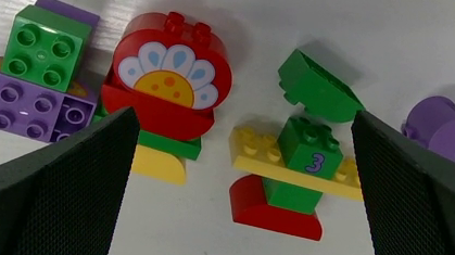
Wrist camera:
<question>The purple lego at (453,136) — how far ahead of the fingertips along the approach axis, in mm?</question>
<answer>56 millimeters.</answer>
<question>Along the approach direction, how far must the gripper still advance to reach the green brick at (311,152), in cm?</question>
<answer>4 centimeters.</answer>
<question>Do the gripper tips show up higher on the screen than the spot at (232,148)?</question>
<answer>Yes.</answer>
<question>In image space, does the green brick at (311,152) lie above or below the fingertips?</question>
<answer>Below.</answer>
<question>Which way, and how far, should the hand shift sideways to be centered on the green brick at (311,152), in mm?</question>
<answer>36 millimeters to the right.</answer>
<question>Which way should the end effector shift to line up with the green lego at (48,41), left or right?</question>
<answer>Left.</answer>
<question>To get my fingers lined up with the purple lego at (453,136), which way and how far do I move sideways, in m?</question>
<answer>0.13 meters to the right.</answer>
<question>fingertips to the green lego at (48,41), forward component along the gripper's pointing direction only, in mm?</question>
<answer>54 millimeters.</answer>
